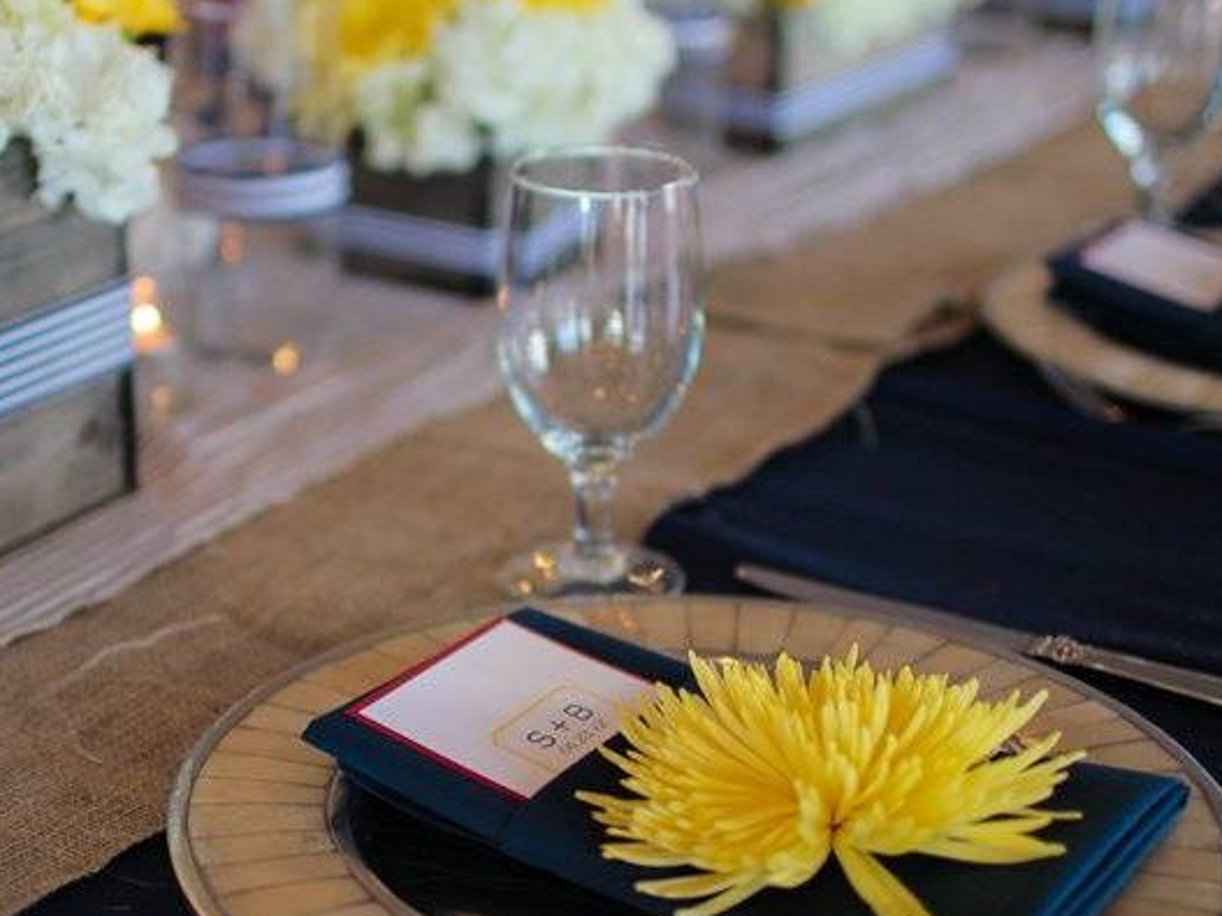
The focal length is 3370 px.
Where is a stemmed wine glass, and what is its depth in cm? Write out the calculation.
Location: (599, 337)
Edges: (590, 592), (608, 147)
Span in the image = √((608 - 590)² + (592 - 147)²) = 445 px
Real span ≈ 16.6 cm
Distance from the camera = focal length × real span / span in the image = 3370 × 16.6 / 445 = 125.7 cm
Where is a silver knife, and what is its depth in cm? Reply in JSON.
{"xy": [1060, 650], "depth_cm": 122.6}
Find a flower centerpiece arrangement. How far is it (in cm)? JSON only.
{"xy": [446, 54], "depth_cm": 160.9}
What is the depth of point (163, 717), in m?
1.225
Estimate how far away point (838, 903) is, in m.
1.032
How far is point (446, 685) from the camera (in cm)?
113.5
